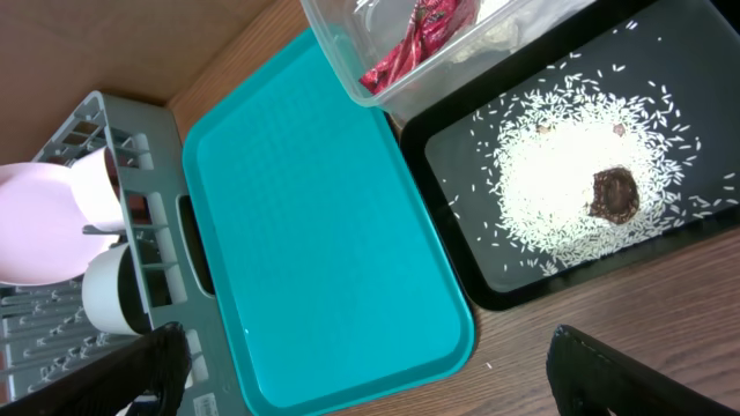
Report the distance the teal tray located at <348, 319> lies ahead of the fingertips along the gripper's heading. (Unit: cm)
About 24.8 centimetres along the axis.

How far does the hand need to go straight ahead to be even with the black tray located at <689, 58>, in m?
That'd be 0.235 metres.

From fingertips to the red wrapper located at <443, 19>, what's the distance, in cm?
Roughly 30.4 centimetres.

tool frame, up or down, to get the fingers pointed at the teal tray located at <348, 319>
In the end effector's frame, pointing straight at the teal tray located at <348, 319> requires the gripper to move down.

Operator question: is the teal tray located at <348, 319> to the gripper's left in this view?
yes

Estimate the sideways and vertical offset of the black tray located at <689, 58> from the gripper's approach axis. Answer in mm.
In the end effector's frame, pointing the fingers straight at the black tray located at <689, 58> calls for a shift of 244 millimetres to the right and 56 millimetres up.

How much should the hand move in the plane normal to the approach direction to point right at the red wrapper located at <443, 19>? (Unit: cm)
You'd move 6.3 centimetres to the right and 8.5 centimetres up.

